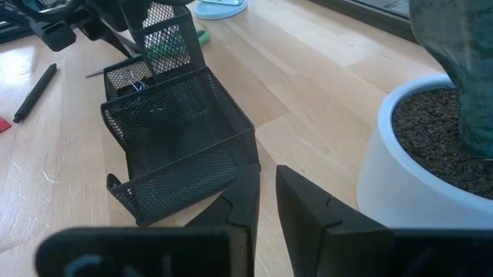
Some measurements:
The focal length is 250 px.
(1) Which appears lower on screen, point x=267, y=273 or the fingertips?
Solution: Point x=267, y=273
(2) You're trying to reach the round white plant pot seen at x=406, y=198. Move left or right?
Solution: Right
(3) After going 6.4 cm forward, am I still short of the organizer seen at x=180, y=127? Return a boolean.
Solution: True
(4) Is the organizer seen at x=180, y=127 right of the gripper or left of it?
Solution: Left
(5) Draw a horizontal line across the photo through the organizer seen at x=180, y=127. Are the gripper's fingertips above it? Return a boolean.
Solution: False
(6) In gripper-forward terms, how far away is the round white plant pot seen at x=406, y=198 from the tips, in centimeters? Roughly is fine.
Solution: 1 cm
